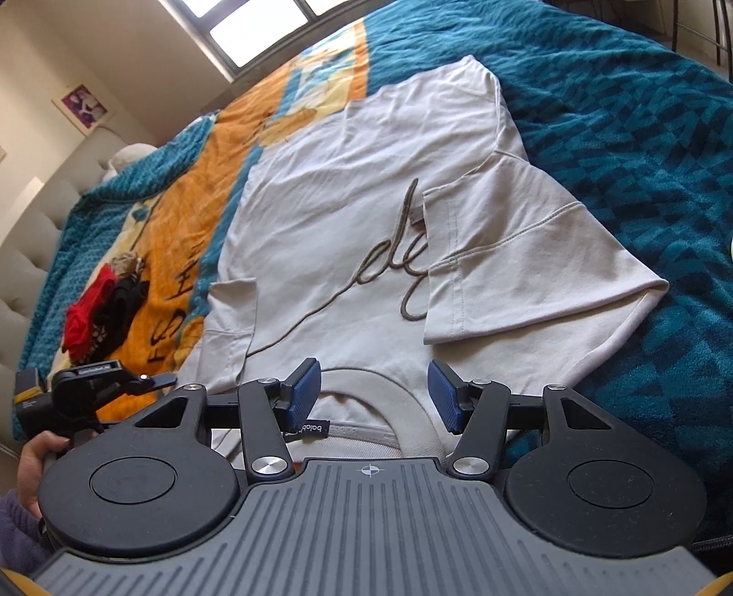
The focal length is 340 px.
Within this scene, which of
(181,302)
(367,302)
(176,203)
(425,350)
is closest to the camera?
(425,350)

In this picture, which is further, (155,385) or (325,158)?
(325,158)

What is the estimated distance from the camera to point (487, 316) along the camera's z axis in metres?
0.20

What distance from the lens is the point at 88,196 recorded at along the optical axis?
1.11 meters

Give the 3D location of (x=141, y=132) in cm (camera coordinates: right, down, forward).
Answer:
(-176.7, -118.1, 194.9)

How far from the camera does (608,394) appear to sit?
0.12 metres

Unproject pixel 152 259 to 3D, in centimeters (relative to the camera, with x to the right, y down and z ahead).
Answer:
(-52.9, -6.8, 69.0)

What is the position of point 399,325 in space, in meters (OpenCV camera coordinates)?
(0.017, 0.025, 0.233)

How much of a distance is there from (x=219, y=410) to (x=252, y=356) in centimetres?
22.6

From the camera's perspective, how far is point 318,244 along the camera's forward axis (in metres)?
0.35

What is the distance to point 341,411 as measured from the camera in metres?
0.20

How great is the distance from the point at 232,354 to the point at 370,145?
11.81 inches

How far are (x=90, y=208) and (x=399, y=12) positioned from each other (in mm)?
1555

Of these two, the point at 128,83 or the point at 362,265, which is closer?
the point at 362,265

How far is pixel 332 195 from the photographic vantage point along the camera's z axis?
0.39 meters

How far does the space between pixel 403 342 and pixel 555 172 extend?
18.3 centimetres

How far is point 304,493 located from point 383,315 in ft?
0.65

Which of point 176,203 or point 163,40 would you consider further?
point 163,40

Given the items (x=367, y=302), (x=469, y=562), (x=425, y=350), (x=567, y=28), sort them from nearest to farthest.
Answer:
(x=469, y=562)
(x=425, y=350)
(x=367, y=302)
(x=567, y=28)

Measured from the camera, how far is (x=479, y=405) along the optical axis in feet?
0.27

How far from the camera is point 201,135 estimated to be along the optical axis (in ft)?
4.16

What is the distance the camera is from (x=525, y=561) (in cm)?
3.3

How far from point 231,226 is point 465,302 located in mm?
407
